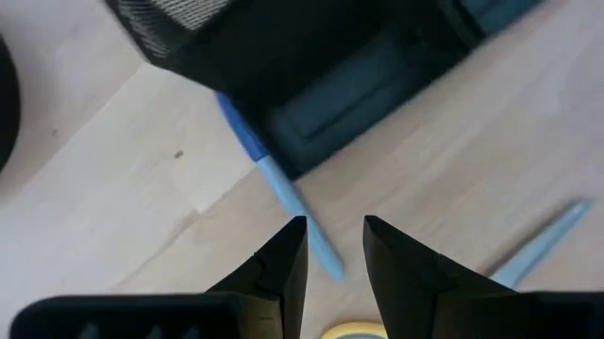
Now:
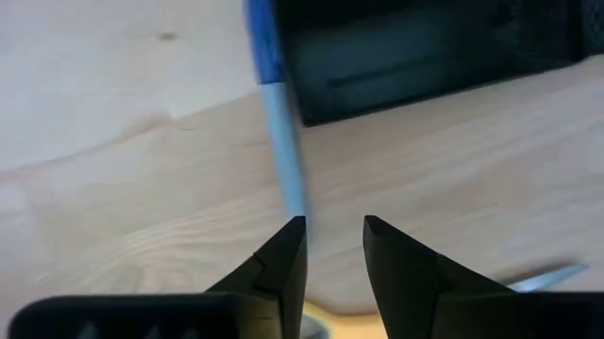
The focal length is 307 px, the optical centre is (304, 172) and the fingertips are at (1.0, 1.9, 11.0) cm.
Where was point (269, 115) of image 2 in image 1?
[270, 180]
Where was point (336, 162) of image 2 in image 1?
[335, 195]
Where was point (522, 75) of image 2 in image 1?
[451, 69]
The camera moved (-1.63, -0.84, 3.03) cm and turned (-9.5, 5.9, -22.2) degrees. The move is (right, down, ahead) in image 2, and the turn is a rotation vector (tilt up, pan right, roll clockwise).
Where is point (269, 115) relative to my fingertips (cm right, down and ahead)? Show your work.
In image 1: (270, 180)
Lens distortion: small
With the camera's turn undone = (270, 180) rotated by (9.5, -5.9, 22.2) degrees = (247, 110)
Parallax in x = 247 − 269 = -22 px
Pixels from centre = 247 − 304 = -57 px
Depth = (focal length × move right − pixels from centre × move ahead) ÷ parallax = (307 × (-1.63) − (-57) × 3.03) ÷ (-22) = (-500.41 − (-172.71)) ÷ (-22) = -327.7 ÷ (-22) = 14.9 cm
Right of the camera = (x − centre x) × depth ÷ focal length = (269 − 304) × 14.9 ÷ 307 = -1.7 cm
Down from the camera = (y − centre y) × depth ÷ focal length = (115 − 172) × 14.9 ÷ 307 = -2.8 cm
From the fingertips = (right, down, depth) − fingertips = (-1.7, -2.8, 14.9) − (1.0, 1.9, 11.0) = (-2.7, -4.7, 3.9) cm
Would the fingertips close on that exact spot? no
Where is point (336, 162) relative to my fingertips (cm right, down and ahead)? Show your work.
In image 1: (335, 195)
Lens distortion: small
With the camera's turn undone = (335, 195) rotated by (9.5, -5.9, 22.2) degrees = (303, 149)
Parallax in x = 303 − 336 = -33 px
Pixels from centre = 303 − 304 = -1 px
Depth = (focal length × move right − pixels from centre × move ahead) ÷ parallax = (307 × (-1.63) − (-1) × 3.03) ÷ (-33) = (-500.41 − (-3.03)) ÷ (-33) = -497.38 ÷ (-33) = 15.1 cm
Right of the camera = (x − centre x) × depth ÷ focal length = (336 − 304) × 15.1 ÷ 307 = 1.6 cm
Down from the camera = (y − centre y) × depth ÷ focal length = (162 − 172) × 15.1 ÷ 307 = -0.5 cm
From the fingertips = (right, down, depth) − fingertips = (1.6, -0.5, 15.1) − (1.0, 1.9, 11.0) = (0.6, -2.4, 4.1) cm
Would the fingertips close on that exact spot? no
